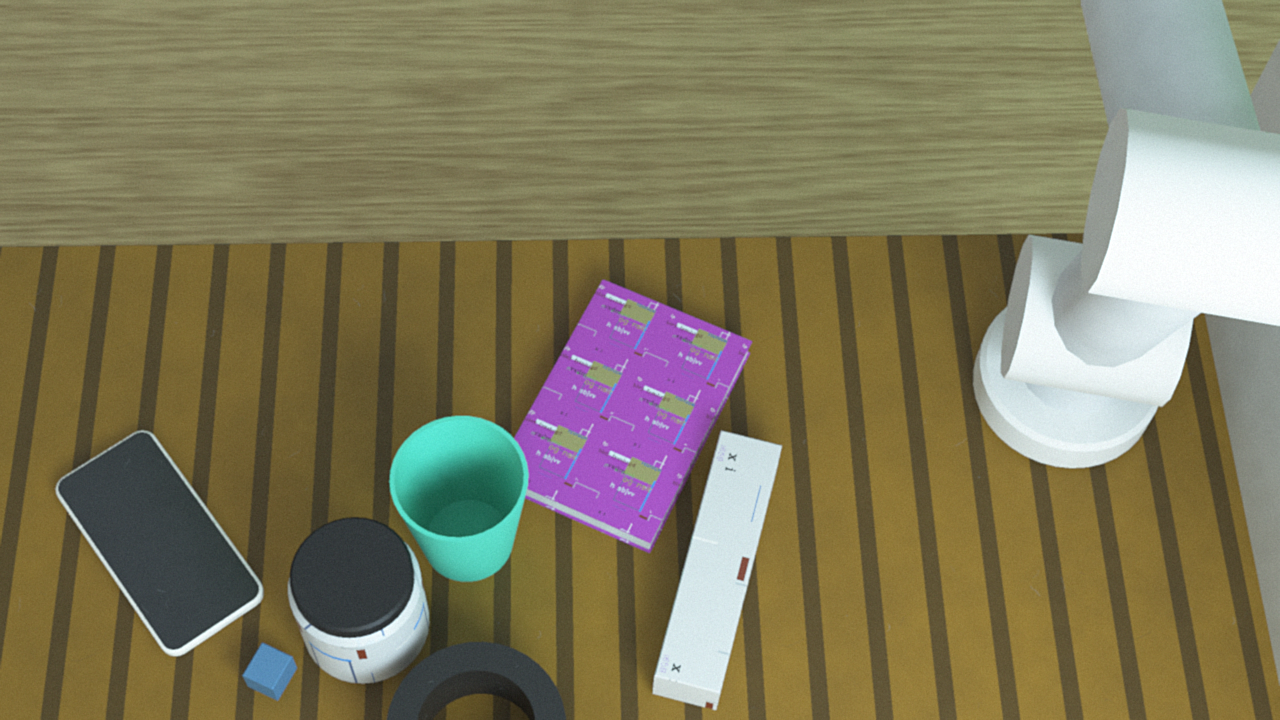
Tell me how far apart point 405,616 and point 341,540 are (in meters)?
0.06

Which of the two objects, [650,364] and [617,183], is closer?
[650,364]

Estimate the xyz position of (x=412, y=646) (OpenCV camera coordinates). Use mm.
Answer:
(-150, 189, 1223)

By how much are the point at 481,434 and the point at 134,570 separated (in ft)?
0.85

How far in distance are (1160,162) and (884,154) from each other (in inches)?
54.45

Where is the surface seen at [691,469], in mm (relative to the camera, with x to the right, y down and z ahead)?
(37, 78, 1320)

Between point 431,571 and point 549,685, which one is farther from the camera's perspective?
point 431,571

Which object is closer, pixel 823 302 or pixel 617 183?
pixel 823 302

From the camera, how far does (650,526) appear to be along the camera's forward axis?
1.28 meters

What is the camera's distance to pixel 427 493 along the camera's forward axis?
49.94 inches

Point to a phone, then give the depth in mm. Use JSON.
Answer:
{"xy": [159, 542], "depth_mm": 1276}

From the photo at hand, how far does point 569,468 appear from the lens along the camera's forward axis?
4.262ft

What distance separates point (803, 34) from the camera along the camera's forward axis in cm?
240.3

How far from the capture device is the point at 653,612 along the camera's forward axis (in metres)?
1.27

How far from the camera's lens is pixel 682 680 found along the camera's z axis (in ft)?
3.96

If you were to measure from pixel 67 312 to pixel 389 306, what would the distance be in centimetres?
23.7

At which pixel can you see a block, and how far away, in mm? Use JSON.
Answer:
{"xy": [269, 671], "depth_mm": 1217}

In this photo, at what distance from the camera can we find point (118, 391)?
1340mm

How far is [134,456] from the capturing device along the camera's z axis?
1.31 meters
